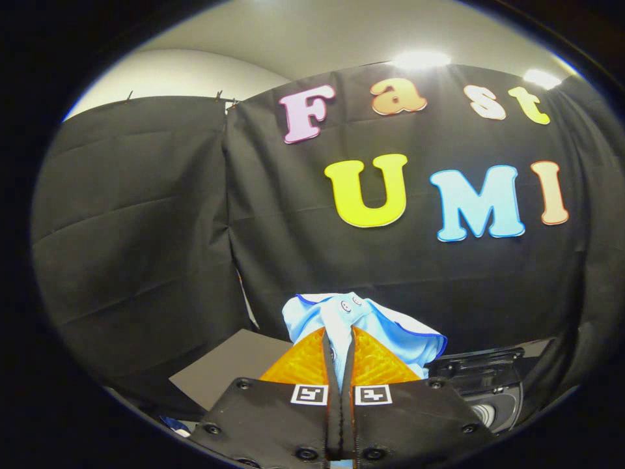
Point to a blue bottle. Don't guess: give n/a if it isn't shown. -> n/a
